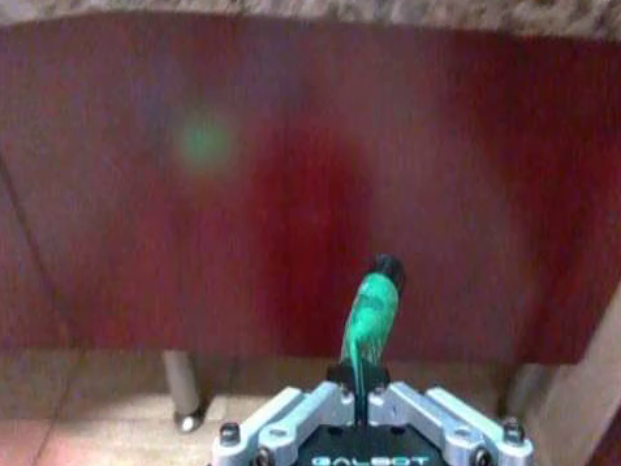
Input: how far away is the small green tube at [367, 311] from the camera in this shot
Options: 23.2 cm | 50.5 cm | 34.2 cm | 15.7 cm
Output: 23.2 cm
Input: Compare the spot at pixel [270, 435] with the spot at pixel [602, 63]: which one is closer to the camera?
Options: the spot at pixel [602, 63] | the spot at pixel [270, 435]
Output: the spot at pixel [270, 435]
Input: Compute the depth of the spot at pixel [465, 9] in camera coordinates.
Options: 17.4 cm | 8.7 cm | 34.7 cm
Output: 34.7 cm
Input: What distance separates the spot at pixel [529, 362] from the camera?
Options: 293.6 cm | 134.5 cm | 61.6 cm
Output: 61.6 cm
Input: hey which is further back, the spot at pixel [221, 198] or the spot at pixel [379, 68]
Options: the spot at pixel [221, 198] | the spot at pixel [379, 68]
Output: the spot at pixel [221, 198]
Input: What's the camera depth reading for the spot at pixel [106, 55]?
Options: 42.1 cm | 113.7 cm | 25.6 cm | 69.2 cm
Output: 42.1 cm
